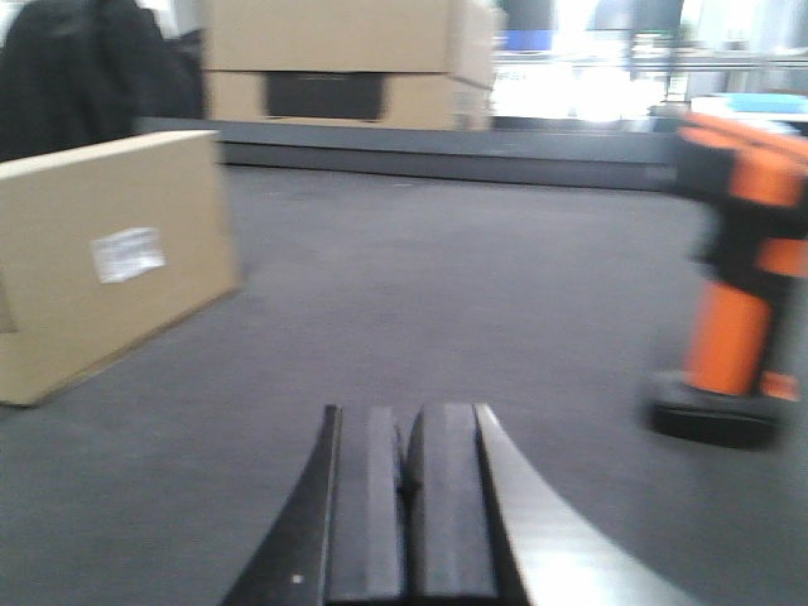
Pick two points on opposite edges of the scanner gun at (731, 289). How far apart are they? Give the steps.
Actual span ≈ 17.9 cm
Endpoints: (715, 443), (749, 124)
Apparent span = sqrt((749 - 715)^2 + (443 - 124)^2) = 321 px
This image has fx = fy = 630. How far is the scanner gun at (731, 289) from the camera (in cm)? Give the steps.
Depth = focal length * actual span / apparent span = 630 * 17.9 / 321 = 35.1 cm
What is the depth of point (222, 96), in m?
1.201
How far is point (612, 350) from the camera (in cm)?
47.7
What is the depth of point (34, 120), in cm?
146.4
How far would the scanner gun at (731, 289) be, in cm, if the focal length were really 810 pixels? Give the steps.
Depth = focal length * actual span / apparent span = 810 * 17.9 / 321 = 45.2 cm
